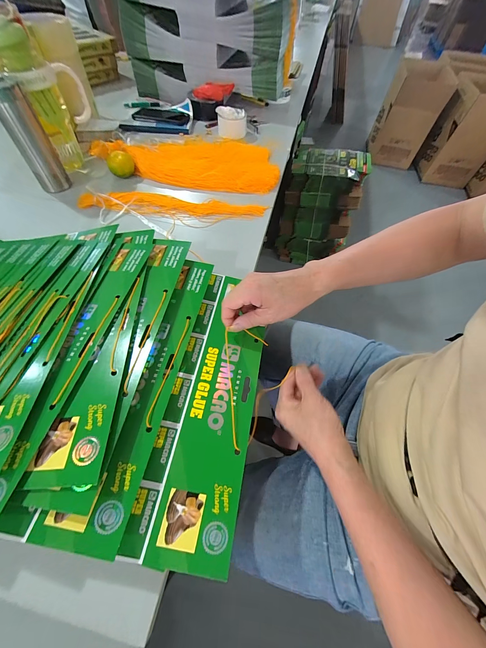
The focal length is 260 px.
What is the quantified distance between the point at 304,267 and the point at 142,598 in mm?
394

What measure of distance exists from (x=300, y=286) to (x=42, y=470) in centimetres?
32.4

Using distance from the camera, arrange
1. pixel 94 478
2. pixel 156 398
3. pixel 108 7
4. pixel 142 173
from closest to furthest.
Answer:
pixel 94 478, pixel 156 398, pixel 142 173, pixel 108 7

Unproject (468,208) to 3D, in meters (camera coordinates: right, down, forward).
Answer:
(0.274, -0.140, 0.311)

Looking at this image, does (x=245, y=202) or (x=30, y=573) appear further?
(x=245, y=202)

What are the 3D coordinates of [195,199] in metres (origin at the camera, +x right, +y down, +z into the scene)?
(-0.113, -0.294, 0.603)

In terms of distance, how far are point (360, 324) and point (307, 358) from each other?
989 mm

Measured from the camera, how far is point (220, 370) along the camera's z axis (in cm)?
34.2

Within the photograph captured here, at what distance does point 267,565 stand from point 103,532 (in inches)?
10.11

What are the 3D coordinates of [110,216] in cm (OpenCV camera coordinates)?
(-28.7, -23.2, 55.2)

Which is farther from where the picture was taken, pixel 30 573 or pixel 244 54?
pixel 244 54

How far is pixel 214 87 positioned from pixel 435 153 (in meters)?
1.863

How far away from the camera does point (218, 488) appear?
0.274 meters

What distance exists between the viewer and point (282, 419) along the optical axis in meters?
0.329

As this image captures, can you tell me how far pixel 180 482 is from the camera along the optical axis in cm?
27.2

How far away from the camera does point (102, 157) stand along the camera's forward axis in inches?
26.31

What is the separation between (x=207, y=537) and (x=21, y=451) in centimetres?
19.7

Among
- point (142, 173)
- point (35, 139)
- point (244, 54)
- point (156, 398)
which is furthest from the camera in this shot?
point (244, 54)

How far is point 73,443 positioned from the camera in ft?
0.819

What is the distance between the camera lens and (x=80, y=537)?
0.226 metres

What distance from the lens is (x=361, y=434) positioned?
0.357 meters

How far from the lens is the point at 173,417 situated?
0.994 feet
